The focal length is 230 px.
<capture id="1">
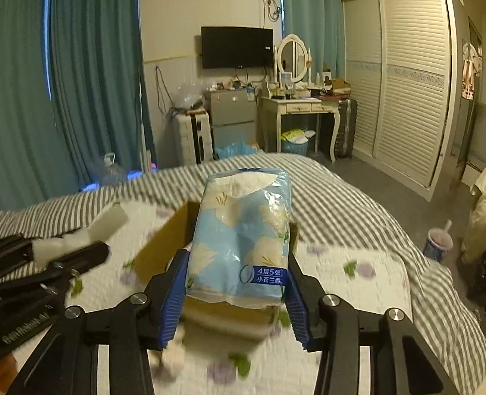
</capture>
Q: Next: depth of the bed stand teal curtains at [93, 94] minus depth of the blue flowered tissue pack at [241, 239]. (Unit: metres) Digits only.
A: 1.55
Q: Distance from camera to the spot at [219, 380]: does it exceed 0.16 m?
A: yes
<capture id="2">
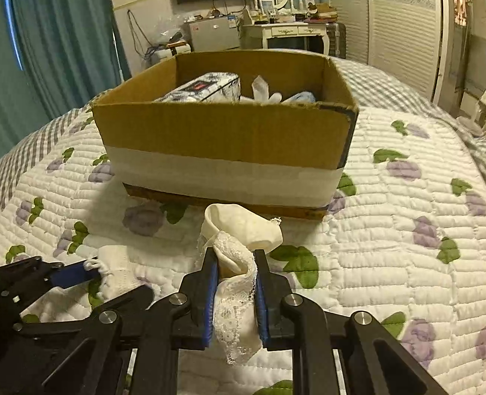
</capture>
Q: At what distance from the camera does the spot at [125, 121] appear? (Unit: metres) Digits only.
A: 0.16
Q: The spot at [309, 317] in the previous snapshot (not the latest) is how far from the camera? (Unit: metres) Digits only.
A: 0.07
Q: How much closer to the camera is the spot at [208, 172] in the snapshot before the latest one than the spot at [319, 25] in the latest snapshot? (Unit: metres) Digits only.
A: 0.93
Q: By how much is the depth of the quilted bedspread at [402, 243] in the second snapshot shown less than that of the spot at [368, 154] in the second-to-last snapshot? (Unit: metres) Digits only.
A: 2.20
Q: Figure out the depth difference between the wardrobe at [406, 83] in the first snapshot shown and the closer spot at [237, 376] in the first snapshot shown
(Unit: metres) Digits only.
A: 1.32
